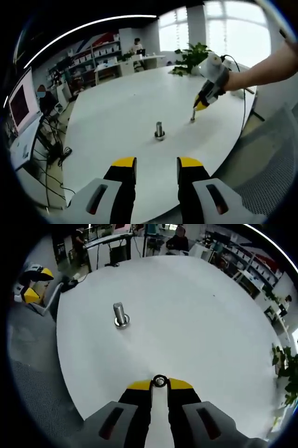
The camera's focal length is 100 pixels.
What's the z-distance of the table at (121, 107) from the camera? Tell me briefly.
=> That's 51.1 centimeters.
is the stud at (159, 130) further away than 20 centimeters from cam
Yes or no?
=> Yes
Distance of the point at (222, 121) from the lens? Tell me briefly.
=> The point at (222, 121) sits about 36.3 centimeters away.
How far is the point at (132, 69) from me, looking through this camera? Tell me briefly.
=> Its depth is about 274.7 centimeters.
